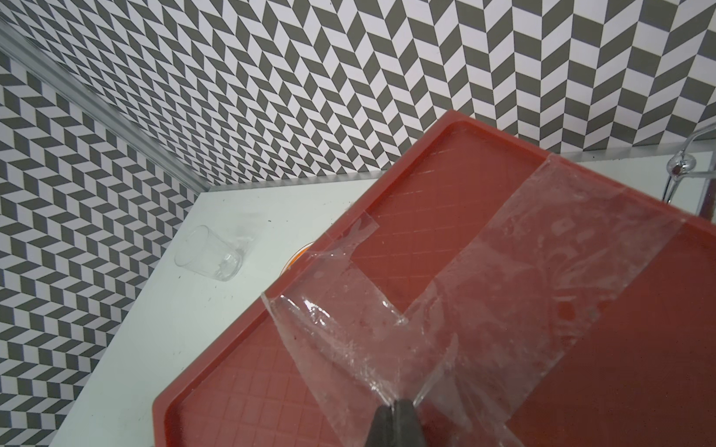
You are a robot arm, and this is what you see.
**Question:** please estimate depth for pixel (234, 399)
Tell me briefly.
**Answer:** 139 millimetres from the camera.

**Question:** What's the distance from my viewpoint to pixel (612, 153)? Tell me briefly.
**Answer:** About 373 millimetres from the camera.

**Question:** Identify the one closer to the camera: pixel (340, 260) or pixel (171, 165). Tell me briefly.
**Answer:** Pixel (340, 260) is closest.

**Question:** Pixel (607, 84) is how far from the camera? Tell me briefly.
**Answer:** About 317 millimetres from the camera.

